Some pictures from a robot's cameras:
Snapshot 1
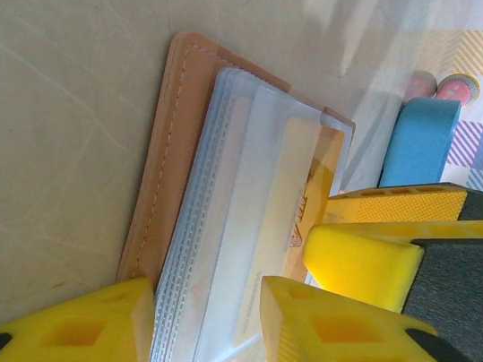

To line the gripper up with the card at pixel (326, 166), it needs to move 2.2 inches right.
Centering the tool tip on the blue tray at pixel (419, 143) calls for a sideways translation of 7.6 inches right.
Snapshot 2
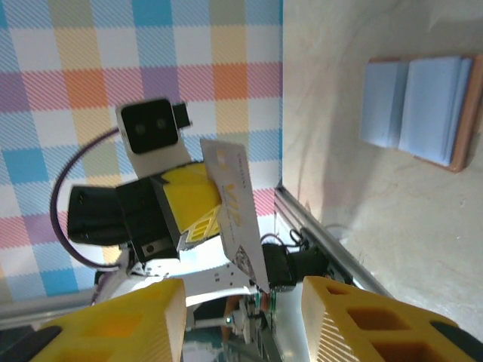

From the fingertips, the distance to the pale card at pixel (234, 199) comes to 3.1 inches.
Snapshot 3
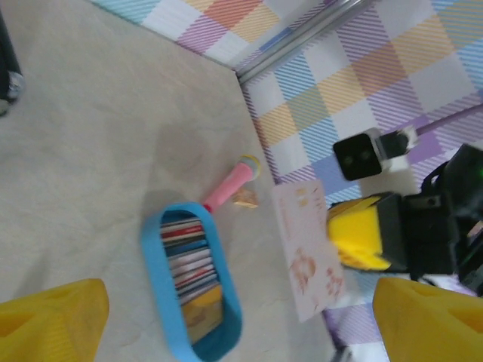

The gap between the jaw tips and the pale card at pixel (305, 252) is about 4.5 inches.
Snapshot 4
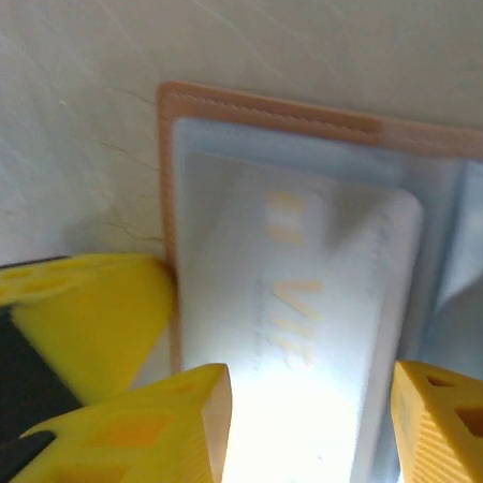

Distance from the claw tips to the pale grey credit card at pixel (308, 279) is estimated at 1.0 inches.
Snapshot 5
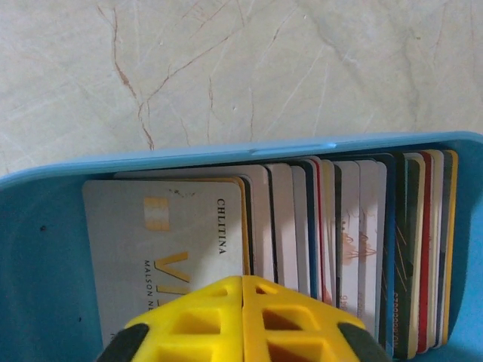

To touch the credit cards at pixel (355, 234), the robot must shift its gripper 1.5 inches right, 0.4 inches up and 0.6 inches forward.
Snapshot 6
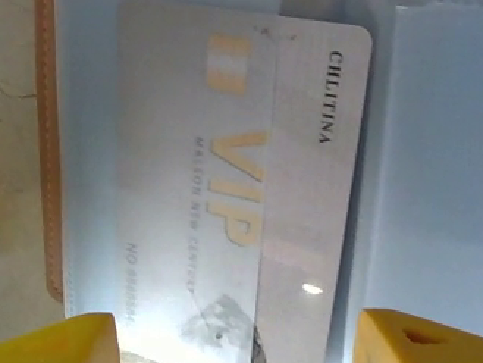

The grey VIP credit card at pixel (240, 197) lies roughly 1.4 inches from the fingertips.
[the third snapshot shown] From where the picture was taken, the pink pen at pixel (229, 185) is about 20.3 inches away.
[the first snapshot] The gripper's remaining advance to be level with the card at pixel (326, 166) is 2.9 inches.
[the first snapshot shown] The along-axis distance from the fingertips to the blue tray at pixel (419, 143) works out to 8.5 inches.
